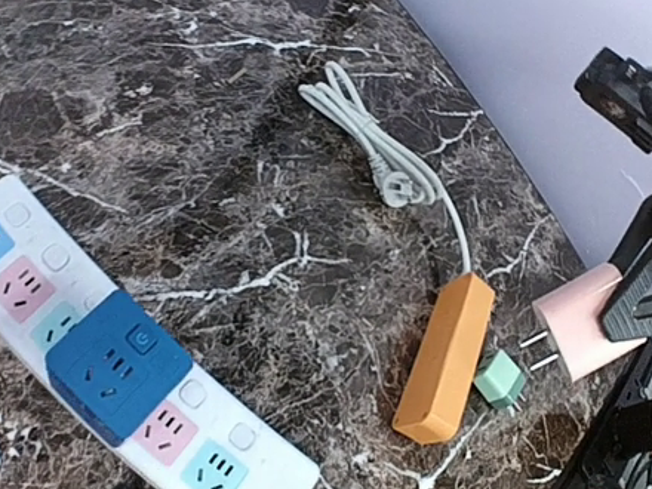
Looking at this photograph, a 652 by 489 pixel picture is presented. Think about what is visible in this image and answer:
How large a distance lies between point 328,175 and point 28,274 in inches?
11.36

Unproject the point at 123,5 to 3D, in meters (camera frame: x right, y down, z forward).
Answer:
(-0.209, -0.243, 0.454)

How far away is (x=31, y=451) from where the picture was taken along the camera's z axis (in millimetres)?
268

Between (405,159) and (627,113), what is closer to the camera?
(627,113)

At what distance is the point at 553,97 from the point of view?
671 mm

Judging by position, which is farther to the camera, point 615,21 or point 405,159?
point 615,21

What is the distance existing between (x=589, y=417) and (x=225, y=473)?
443 millimetres

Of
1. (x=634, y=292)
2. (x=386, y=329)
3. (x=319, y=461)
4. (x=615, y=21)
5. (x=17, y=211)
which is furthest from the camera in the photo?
(x=615, y=21)

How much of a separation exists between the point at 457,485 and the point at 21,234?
39.7 cm

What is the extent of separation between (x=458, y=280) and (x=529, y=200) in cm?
24.8

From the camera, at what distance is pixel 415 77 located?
2.083 feet

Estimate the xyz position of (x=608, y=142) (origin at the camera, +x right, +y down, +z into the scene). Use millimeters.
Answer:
(397, -145, 634)

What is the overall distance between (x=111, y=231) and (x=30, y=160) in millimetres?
89

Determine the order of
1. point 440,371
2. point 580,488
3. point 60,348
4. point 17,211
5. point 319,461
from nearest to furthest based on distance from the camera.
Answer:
point 60,348 → point 17,211 → point 319,461 → point 440,371 → point 580,488

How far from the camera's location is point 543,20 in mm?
637

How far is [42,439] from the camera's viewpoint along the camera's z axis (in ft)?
0.90

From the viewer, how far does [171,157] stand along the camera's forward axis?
0.41 m

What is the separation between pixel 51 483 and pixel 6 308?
113 mm

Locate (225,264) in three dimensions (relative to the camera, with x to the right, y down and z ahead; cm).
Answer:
(-7.8, 1.6, 39.4)

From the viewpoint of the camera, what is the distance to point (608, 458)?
488 millimetres

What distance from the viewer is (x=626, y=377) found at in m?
0.59

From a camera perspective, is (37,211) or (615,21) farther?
(615,21)

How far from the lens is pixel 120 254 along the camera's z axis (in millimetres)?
355
